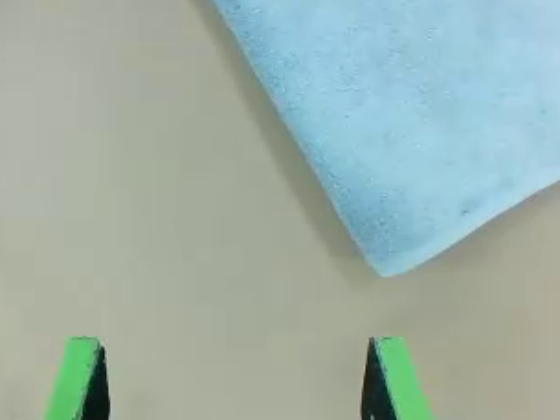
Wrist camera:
Relative to the camera, the spot at pixel (x=274, y=353) sits at a depth of 13.2 inches.
A straight line from the spot at pixel (x=296, y=81) to the spot at pixel (x=162, y=107) would be 2.6 inches long.
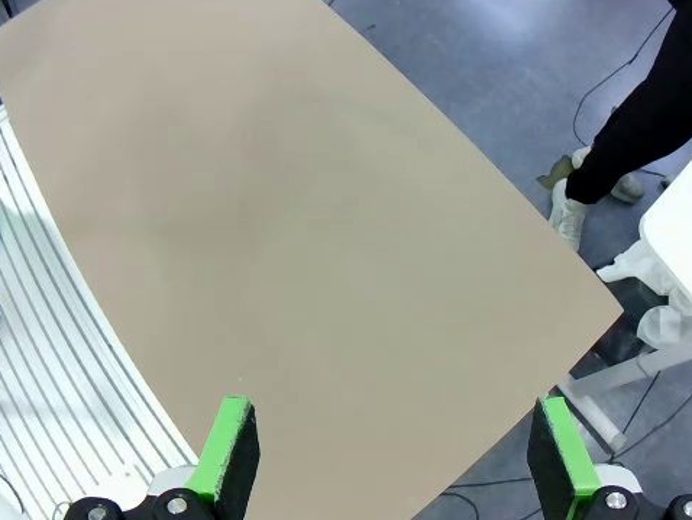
Relative to the camera, the spot at pixel (x=178, y=390) sits at a depth of 25.4 inches.
A straight line from the spot at pixel (x=298, y=388) to the spot at pixel (x=294, y=145) would be 14.3 inches long.
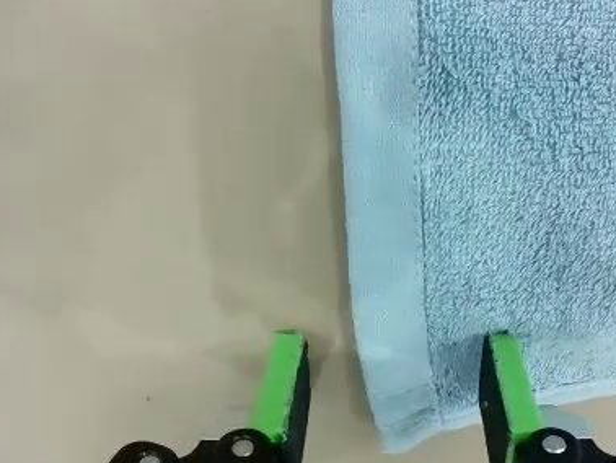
Relative to the camera, the spot at pixel (x=448, y=106) sits at a depth of 5.0 inches.
A straight line from the spot at pixel (x=176, y=440) to the spot at pixel (x=330, y=434) would be 1.8 inches long.
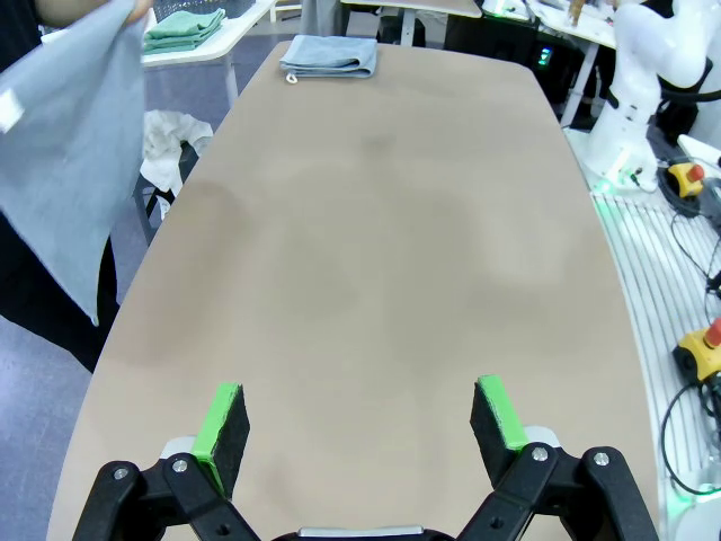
Relative to the camera, the red stop button @ (x=710, y=339) sits at a depth of 18.8 inches.
A straight line from the spot at pixel (x=634, y=369) to the red stop button @ (x=710, y=339) would be 10.6 inches long.
